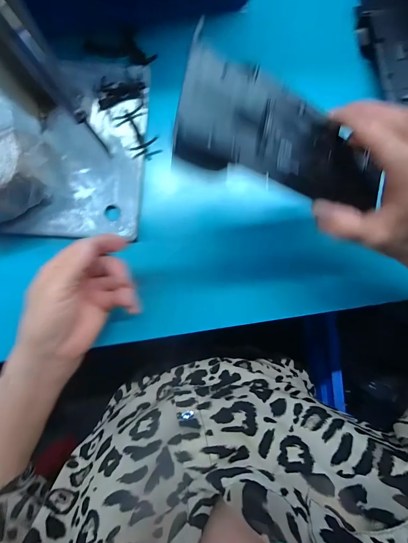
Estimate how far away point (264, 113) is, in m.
0.201
